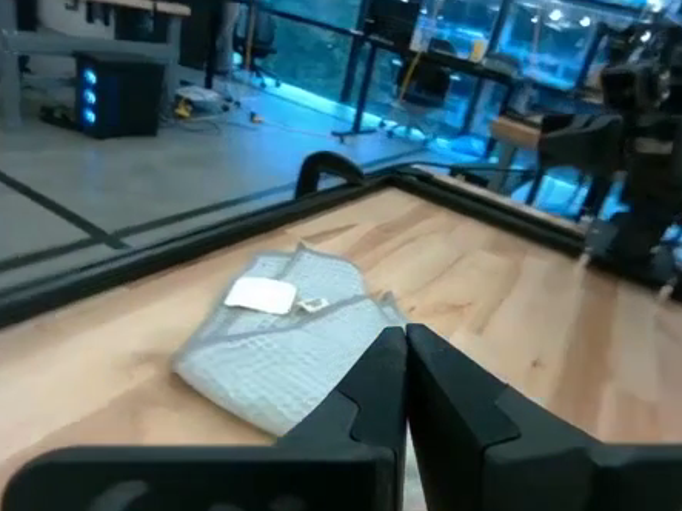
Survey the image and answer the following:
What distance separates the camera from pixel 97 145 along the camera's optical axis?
3.313m

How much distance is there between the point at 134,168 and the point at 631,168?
3.023 m

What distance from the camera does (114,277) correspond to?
0.392 m

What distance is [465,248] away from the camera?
2.087ft

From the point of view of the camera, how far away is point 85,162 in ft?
9.803

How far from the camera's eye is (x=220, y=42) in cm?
514.3

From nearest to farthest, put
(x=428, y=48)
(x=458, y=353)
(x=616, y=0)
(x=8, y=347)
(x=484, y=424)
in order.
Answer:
1. (x=484, y=424)
2. (x=458, y=353)
3. (x=8, y=347)
4. (x=616, y=0)
5. (x=428, y=48)

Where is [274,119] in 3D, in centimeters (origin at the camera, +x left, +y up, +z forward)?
(67.0, 138.5, 510.6)

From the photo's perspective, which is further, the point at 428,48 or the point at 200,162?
the point at 428,48

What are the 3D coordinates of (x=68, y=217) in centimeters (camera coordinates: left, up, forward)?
(125.9, 17.4, 233.2)

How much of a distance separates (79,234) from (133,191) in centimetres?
60.6

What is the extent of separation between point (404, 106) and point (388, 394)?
5375mm

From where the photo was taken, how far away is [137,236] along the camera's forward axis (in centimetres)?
232.8

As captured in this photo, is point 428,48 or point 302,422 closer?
point 302,422

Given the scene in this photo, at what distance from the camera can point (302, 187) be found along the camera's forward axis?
745 millimetres

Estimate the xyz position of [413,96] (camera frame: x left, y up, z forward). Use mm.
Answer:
(-744, 1635, 5113)

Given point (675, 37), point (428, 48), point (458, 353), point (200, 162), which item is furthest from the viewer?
point (428, 48)

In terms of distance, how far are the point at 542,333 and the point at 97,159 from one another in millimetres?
3171

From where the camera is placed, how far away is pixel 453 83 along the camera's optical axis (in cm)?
492.6

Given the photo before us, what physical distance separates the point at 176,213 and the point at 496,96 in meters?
3.462

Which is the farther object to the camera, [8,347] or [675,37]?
[675,37]

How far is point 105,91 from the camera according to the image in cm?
334.8

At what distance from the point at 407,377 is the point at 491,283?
50.7 centimetres
